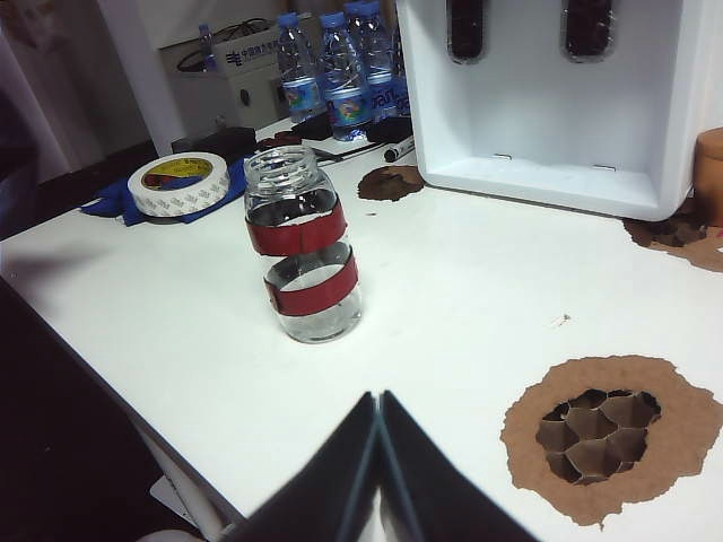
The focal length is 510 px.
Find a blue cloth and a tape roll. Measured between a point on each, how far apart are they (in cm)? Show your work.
Blue cloth: at (116, 202), depth ≈ 66.1 cm
Tape roll: at (159, 191), depth ≈ 58.3 cm
Gap across the image ≈ 8.6 cm
Depth gap = 66.1 - 58.3 = 7.8 cm
Distance = √(gap across the image² + depth gap²) = √(8.6² + 7.8²) = 11.6 cm
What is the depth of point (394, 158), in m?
0.64
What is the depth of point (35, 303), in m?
0.50
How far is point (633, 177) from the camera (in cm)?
44.1
